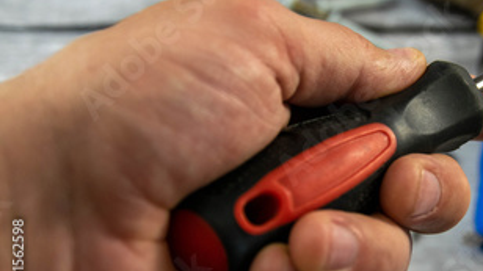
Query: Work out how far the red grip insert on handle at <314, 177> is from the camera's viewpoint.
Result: It's 299mm away.
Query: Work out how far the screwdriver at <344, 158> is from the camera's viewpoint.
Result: It's 304mm away.
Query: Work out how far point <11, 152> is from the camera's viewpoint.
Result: It's 316mm away.
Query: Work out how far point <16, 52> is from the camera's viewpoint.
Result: It's 462mm away.
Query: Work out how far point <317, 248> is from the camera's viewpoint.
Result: It's 296mm away.
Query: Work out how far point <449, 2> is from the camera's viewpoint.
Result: It's 454mm away.
